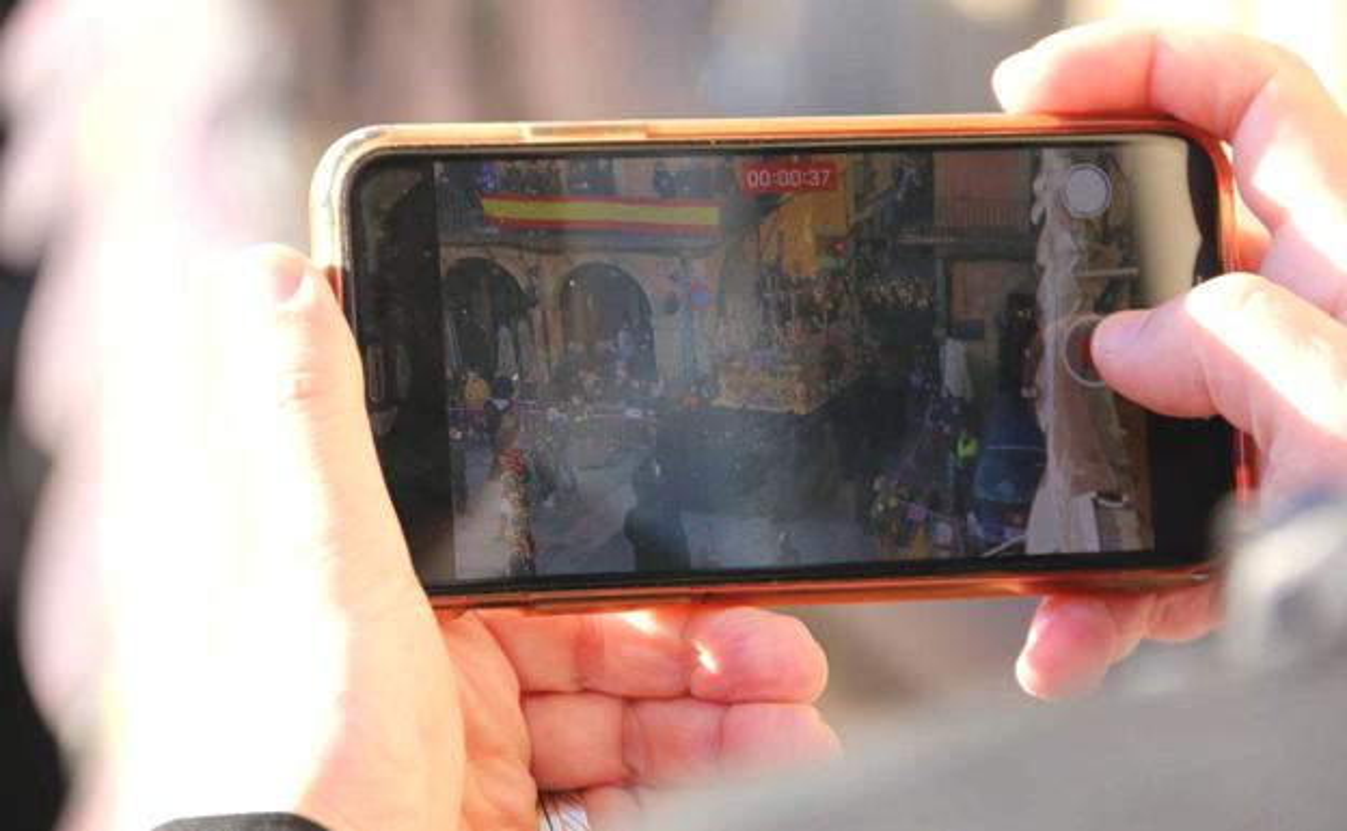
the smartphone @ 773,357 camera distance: 34.6 cm.
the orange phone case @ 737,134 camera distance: 34.4 cm.
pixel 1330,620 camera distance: 20.4 cm.
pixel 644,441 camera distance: 34.4 cm.
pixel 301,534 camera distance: 30.1 cm.
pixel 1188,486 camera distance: 34.8 cm.
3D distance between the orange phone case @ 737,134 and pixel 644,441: 5.1 cm.
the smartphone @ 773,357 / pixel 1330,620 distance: 15.2 cm.
